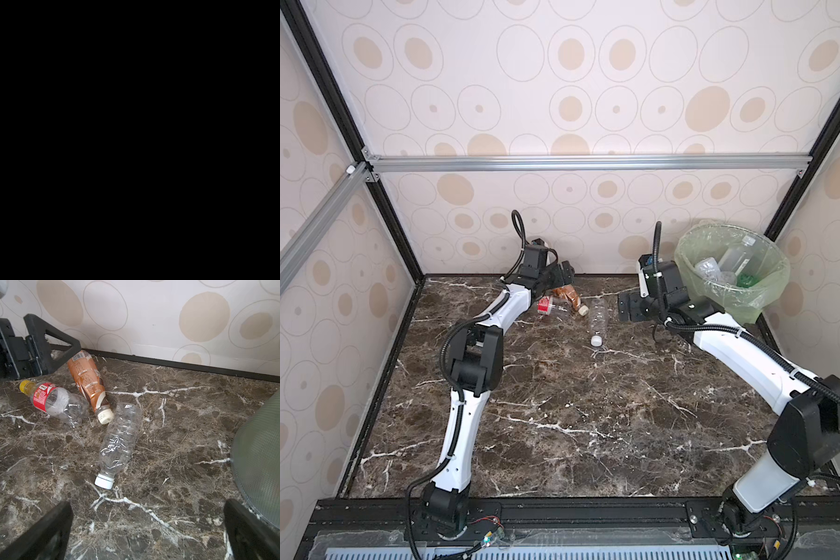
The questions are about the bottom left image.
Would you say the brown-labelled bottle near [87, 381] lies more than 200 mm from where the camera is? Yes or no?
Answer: Yes.
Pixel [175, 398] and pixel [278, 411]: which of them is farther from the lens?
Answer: Pixel [175, 398].
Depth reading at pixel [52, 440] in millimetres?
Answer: About 353 mm.
